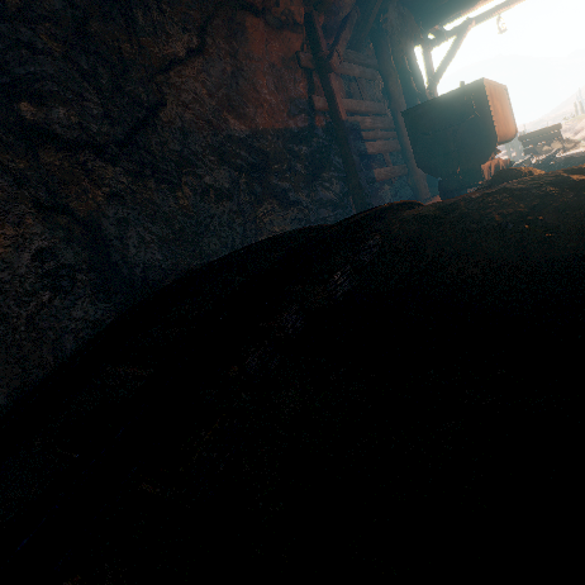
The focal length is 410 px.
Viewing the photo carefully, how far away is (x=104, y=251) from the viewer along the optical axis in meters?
3.69

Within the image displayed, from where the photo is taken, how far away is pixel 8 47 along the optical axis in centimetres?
335

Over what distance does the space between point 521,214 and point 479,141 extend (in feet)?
12.1

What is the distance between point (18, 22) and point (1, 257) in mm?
2189

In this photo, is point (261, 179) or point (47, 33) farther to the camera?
point (261, 179)

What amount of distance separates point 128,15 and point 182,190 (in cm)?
193

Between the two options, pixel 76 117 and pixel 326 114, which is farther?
pixel 326 114

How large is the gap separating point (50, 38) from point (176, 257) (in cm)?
231

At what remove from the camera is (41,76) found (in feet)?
11.4

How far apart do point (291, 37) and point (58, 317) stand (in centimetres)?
541

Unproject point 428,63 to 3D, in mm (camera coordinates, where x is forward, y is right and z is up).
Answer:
(11517, 4148, 7005)

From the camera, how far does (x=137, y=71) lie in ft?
14.1

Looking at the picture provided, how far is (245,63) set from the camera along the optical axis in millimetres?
5552

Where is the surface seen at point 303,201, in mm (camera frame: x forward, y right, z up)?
(6732, 189, 1578)

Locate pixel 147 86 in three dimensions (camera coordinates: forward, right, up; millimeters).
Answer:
(4388, -1632, 2345)

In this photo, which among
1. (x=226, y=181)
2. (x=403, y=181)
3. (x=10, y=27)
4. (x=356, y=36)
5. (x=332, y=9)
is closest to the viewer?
(x=10, y=27)

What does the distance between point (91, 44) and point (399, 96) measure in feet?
20.5

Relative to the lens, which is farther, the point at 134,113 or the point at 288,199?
the point at 288,199

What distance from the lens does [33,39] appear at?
3.46 metres

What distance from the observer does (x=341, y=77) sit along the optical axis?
7580 mm

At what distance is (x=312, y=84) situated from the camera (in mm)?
6567

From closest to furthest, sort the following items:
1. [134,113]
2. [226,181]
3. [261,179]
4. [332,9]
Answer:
[134,113]
[226,181]
[261,179]
[332,9]

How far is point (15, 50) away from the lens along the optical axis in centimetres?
337
